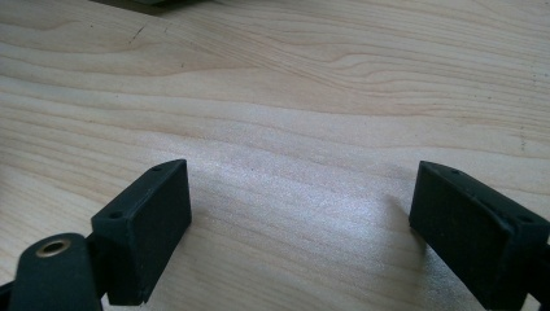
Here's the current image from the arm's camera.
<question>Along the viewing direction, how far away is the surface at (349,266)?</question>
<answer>4.8 inches</answer>
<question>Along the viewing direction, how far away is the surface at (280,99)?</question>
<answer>6.4 inches</answer>
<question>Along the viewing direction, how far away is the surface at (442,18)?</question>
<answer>7.3 inches</answer>
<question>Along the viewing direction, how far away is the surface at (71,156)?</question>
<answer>5.8 inches</answer>
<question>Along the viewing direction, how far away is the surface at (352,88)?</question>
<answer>6.5 inches</answer>
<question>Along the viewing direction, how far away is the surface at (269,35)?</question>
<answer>7.3 inches</answer>
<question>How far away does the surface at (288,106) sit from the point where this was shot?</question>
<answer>6.3 inches</answer>
